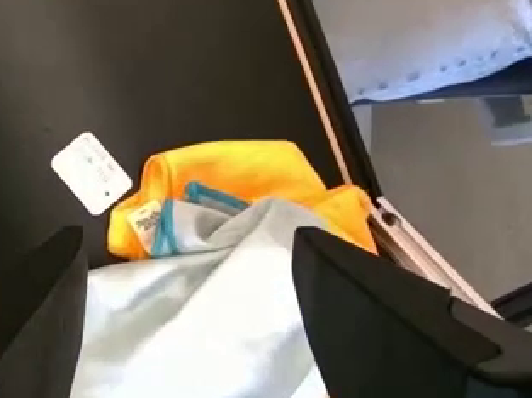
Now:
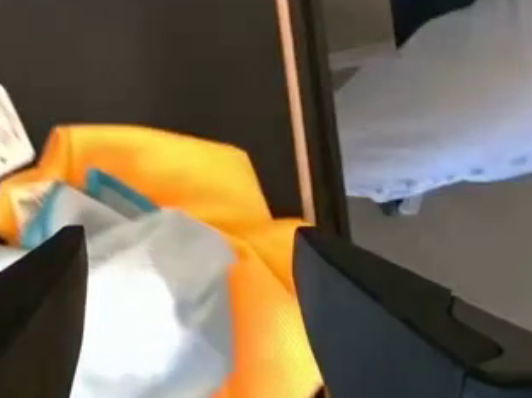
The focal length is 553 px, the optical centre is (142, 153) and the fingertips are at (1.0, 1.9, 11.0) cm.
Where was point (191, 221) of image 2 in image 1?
[286, 202]
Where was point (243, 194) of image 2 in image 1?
[301, 176]
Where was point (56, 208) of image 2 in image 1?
[174, 219]
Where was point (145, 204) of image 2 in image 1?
[232, 201]
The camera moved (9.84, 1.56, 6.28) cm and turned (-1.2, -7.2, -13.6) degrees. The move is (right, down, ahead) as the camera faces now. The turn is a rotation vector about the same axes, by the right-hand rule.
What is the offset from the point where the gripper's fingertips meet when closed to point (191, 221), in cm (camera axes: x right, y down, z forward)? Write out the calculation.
In image 1: (286, 202)
Lens distortion: small
Corrected for the turn = (286, 202) rotated by (1.2, 7.2, 13.6) degrees = (347, 234)
Disparity in x = 347 - 191 = 156 px
Pixels from centre = 347 - 142 = 205 px
Depth = (focal length * move right - pixels from centre * move ahead) / disparity = (553 * 9.84 - 205 * 6.28) / 156 = (5441.52 - 1287.4) / 156 = 4154.12 / 156 = 26.6 cm
Right of the camera = (x - centre x) * depth / focal length = (191 - 142) * 26.6 / 553 = 2.4 cm
Down from the camera = (y - centre y) * depth / focal length = (221 - 153) * 26.6 / 553 = 3.3 cm
From the fingertips = (right, down, depth) - fingertips = (2.4, 3.3, 26.6) - (1.0, 1.9, 11.0) = (1.4, 1.4, 15.6) cm
Between the fingers? no
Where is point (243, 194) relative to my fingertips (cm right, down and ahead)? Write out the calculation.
In image 1: (301, 176)
Lens distortion: small
Corrected for the turn = (301, 176) rotated by (1.2, 7.2, 13.6) degrees = (369, 212)
Disparity in x = 369 - 243 = 126 px
Pixels from centre = 369 - 142 = 227 px
Depth = (focal length * move right - pixels from centre * move ahead) / disparity = (553 * 9.84 - 227 * 6.28) / 126 = (5441.52 - 1425.56) / 126 = 4015.96 / 126 = 31.9 cm
Right of the camera = (x - centre x) * depth / focal length = (243 - 142) * 31.9 / 553 = 5.8 cm
Down from the camera = (y - centre y) * depth / focal length = (194 - 153) * 31.9 / 553 = 2.4 cm
From the fingertips = (right, down, depth) - fingertips = (5.8, 2.4, 31.9) - (1.0, 1.9, 11.0) = (4.8, 0.5, 20.9) cm
Between the fingers? no
